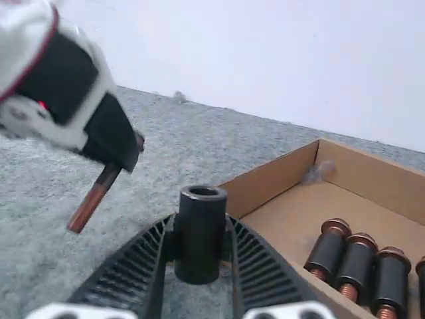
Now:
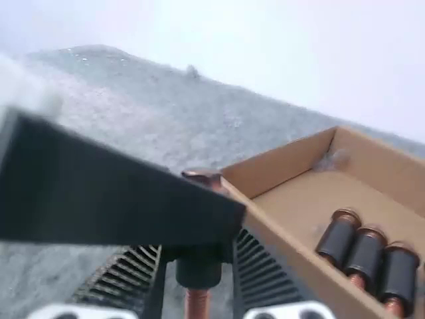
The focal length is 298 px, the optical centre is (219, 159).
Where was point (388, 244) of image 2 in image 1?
[379, 251]
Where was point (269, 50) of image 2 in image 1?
[251, 72]
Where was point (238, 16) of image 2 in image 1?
[218, 42]
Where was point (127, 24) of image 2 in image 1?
[113, 57]
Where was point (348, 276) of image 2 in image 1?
[339, 287]
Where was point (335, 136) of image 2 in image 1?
[318, 149]
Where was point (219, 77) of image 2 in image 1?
[205, 101]
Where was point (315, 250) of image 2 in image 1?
[306, 264]
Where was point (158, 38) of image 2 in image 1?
[144, 68]
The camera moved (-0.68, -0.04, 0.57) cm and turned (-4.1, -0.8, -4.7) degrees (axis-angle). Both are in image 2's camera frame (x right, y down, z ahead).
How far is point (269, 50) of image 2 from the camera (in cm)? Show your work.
Same point in image 1: (251, 72)
Lens distortion: small
Without the rotation = (251, 72) rotated by (4.1, 0.8, 4.7) degrees = (264, 51)
Parallax in x = 264 - 269 = -5 px, too small to triangulate
Depth by eye: about 44.0 cm
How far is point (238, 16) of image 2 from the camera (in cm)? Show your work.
Same point in image 1: (218, 42)
Lens distortion: small
Without the rotation = (218, 42) rotated by (4.1, 0.8, 4.7) degrees = (233, 17)
Parallax in x = 233 - 238 = -5 px, too small to triangulate
Depth by eye: about 44.9 cm
